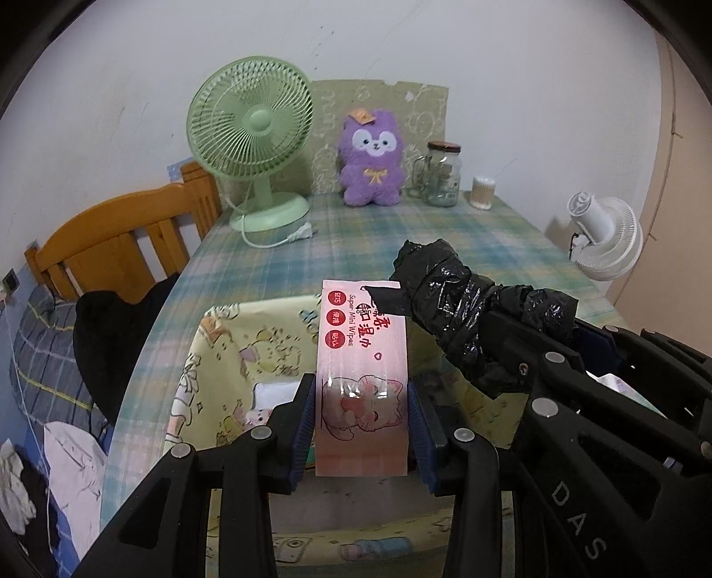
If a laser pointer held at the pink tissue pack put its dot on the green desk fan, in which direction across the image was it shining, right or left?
left
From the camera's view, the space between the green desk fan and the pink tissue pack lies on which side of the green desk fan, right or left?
right
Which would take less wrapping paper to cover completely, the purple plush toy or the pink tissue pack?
the pink tissue pack
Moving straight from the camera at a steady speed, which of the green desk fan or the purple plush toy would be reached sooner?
the green desk fan
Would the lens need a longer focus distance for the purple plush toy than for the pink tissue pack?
yes
